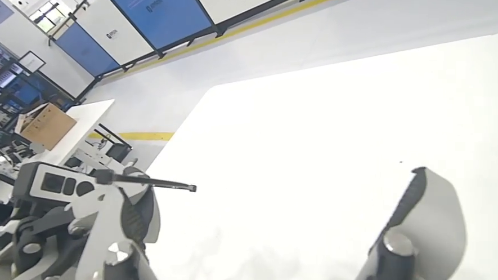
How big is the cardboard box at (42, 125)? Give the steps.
Physical size ~ 22.2 cm
Opposite edges: (31, 141), (56, 107)
Size in the image = sqrt((56 - 31)**2 + (141 - 107)**2) = 42 px
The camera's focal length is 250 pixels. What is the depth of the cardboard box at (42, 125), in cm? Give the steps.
Depth = focal length * physical size / size in the image = 250 * 22.2 / 42 = 132.1 cm
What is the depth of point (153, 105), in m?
2.764
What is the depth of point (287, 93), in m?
0.498
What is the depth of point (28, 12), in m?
3.730
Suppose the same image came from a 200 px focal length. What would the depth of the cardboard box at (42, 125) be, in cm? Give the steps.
Depth = focal length * physical size / size in the image = 200 * 22.2 / 42 = 105.7 cm
